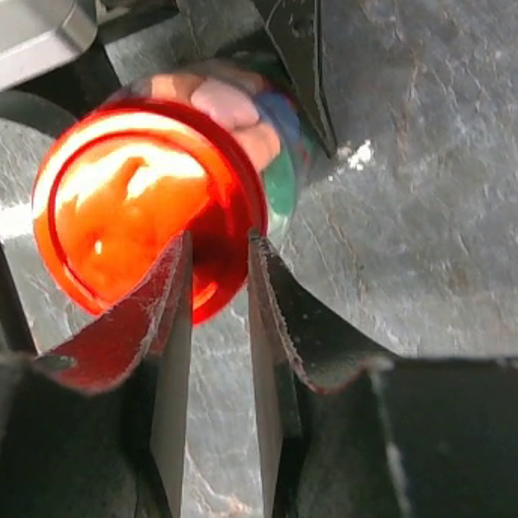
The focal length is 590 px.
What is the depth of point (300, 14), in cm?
19.1
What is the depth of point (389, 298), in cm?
27.3
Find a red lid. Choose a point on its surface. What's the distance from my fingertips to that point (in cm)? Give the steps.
Where the fingertips would meet: at (219, 254), depth: about 14.9 cm
Red lid: at (142, 170), depth: about 15.1 cm
Forward = object depth - fingertip depth = 15.1 - 14.9 = 0.2 cm
Right of the fingertips: about -2.0 cm
Down from the fingertips: about -2.1 cm
Distance = sqrt(forward^2 + right^2 + down^2) = sqrt(0.2^2 + (-2.0)^2 + (-2.1)^2) = 2.9 cm
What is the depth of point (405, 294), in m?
0.269
